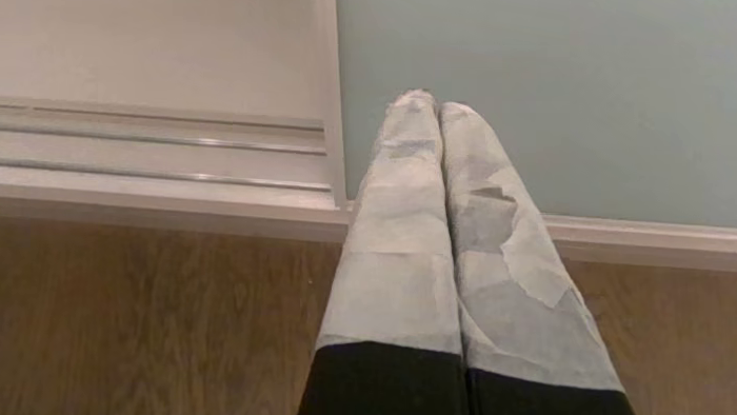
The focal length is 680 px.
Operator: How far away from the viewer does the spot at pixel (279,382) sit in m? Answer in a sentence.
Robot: Its depth is about 0.697 m.
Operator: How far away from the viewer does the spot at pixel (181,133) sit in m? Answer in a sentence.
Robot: Its depth is about 0.722 m.
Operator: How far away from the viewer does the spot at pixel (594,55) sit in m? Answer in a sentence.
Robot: Its depth is about 0.437 m.
